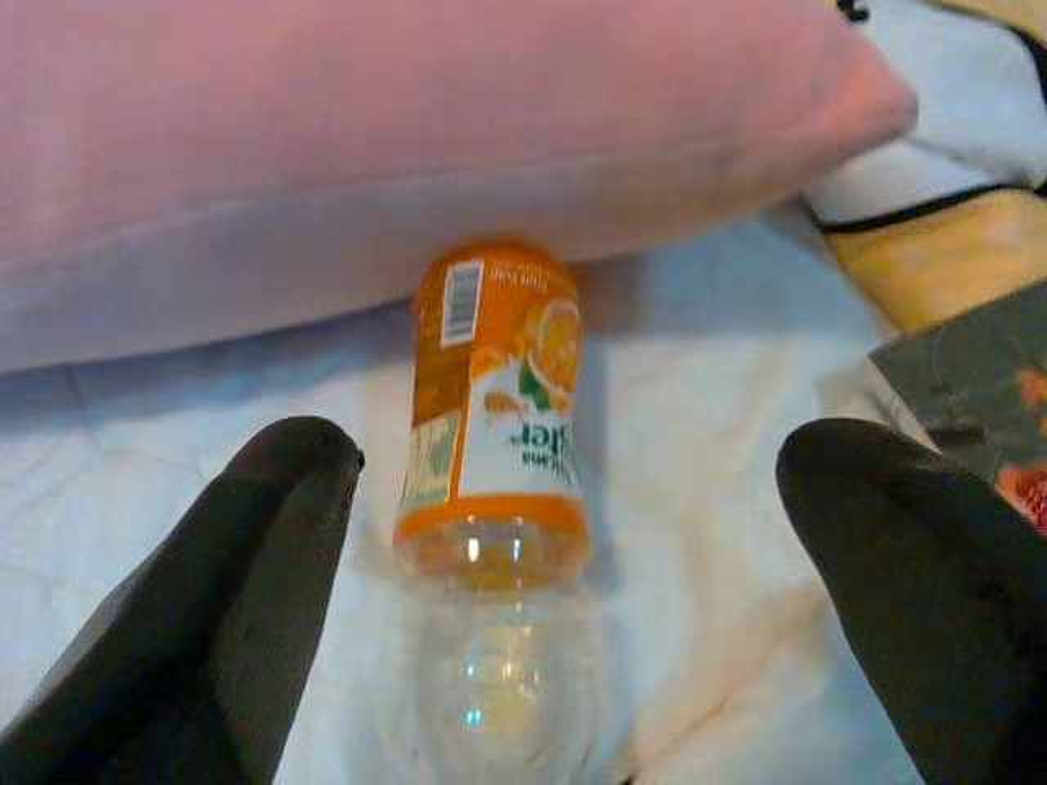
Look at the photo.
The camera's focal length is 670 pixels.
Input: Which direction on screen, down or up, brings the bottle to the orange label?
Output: Up.
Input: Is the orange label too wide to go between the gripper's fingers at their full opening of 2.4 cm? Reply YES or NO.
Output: YES.
